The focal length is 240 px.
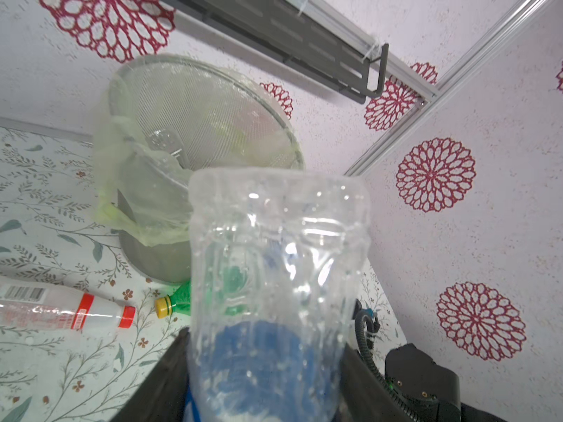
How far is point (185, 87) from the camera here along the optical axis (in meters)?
0.350

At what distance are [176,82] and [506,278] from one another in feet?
2.619

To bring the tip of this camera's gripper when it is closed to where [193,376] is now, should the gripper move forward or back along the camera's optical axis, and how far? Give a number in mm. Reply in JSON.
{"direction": "back", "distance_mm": 18}

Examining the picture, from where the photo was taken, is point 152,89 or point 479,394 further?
point 479,394

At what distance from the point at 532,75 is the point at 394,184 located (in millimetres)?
371

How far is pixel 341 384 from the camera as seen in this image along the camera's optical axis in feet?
0.267

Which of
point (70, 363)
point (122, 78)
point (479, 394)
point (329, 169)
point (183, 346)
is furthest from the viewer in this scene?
point (329, 169)

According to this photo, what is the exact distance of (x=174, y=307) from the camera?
0.381 metres

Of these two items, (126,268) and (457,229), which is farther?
(457,229)

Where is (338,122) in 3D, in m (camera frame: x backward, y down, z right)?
(-0.716, -0.248, 0.165)

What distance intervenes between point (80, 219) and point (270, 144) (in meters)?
0.366

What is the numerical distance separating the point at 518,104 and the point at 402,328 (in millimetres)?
627

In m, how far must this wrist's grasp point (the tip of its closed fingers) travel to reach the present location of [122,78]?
0.303

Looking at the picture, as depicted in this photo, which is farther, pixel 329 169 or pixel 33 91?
pixel 329 169

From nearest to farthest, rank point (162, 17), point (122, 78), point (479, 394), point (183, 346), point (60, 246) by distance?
point (183, 346) < point (122, 78) < point (60, 246) < point (162, 17) < point (479, 394)

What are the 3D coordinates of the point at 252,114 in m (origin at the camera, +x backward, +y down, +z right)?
(-0.411, -0.160, -0.053)

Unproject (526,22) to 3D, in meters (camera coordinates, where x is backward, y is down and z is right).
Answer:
(-0.591, -0.410, 0.566)

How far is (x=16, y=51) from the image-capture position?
0.367 metres

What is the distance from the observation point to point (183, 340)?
82mm

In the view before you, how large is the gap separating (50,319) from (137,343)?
0.400ft

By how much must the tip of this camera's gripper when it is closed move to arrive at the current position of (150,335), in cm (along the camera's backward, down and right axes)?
(-27.5, 14.0, -20.6)

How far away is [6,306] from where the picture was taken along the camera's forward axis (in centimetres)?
25.7

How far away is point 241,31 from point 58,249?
44.9 cm

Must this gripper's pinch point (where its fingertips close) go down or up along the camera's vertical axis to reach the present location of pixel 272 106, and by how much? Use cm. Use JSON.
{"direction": "up", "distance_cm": 21.7}

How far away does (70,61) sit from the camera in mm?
404

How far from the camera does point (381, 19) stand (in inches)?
20.23

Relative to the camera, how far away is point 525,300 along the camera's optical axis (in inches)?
22.51
